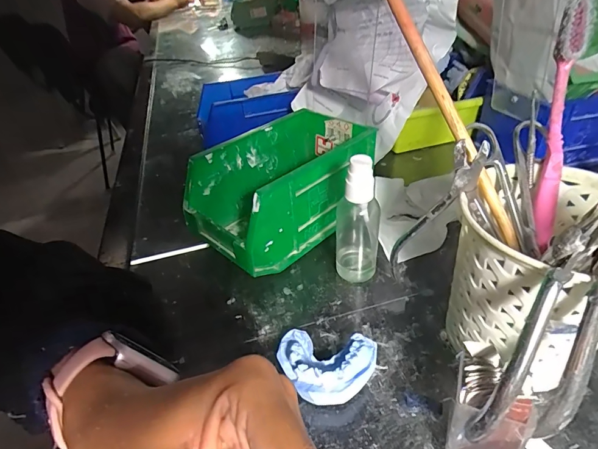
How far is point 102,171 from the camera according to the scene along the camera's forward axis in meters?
2.27

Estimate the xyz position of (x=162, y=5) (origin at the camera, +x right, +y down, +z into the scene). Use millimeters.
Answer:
(-782, -1249, 2087)

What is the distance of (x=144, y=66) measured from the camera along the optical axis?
3.470ft

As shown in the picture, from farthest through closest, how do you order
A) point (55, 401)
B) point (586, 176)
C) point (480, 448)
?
point (586, 176) → point (480, 448) → point (55, 401)

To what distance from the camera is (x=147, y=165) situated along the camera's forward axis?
0.52 meters

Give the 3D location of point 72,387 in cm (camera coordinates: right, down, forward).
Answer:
(-10.3, 7.4, 16.6)

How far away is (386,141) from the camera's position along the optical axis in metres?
0.37

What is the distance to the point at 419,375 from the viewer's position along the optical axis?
9.59 inches

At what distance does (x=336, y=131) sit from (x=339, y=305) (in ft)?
0.61

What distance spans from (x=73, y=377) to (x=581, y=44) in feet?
1.03

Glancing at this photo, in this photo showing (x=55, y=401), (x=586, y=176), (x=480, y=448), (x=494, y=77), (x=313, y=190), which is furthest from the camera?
(x=494, y=77)

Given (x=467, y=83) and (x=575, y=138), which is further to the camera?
(x=467, y=83)

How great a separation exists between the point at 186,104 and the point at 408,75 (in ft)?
1.73

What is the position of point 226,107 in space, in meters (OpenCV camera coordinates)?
(-0.089, -0.143, 0.448)

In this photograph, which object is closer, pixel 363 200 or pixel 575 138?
pixel 363 200

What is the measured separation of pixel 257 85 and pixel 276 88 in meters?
0.03

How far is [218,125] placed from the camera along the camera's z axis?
0.48m

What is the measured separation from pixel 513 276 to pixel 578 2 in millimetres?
155

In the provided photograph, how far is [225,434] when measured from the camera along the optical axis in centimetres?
12.1

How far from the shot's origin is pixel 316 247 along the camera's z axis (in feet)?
1.14

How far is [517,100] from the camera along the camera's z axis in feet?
1.33

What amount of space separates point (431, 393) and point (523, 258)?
0.372ft

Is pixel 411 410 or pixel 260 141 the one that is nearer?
pixel 411 410
